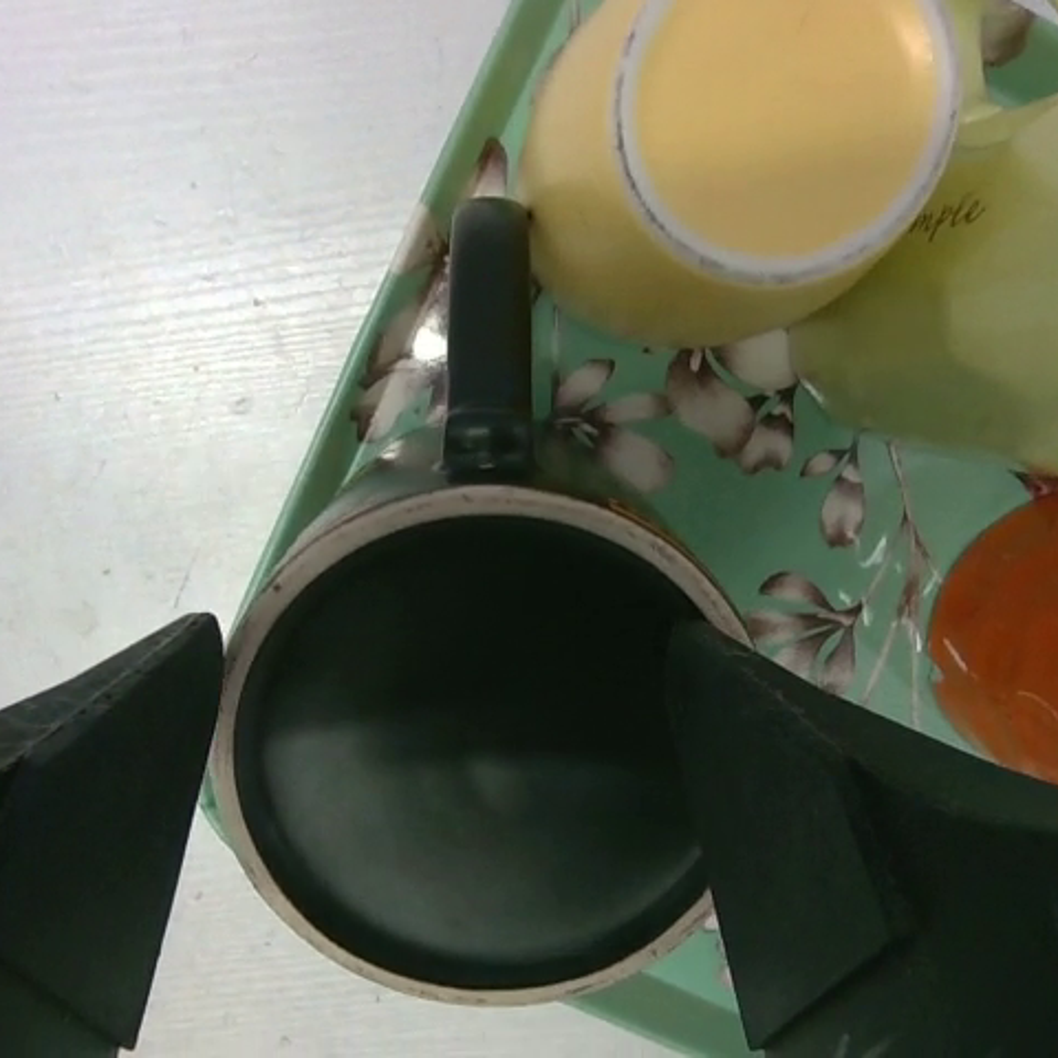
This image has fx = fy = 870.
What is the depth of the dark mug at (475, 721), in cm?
16.5
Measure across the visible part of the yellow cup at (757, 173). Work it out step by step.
Actual span ~ 8.3 cm
Edge pixels: (521, 173), (940, 173)
Apparent span = 940 - 521 = 419 px
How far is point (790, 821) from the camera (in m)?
0.094
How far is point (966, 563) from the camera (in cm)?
25.3
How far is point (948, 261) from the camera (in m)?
0.165
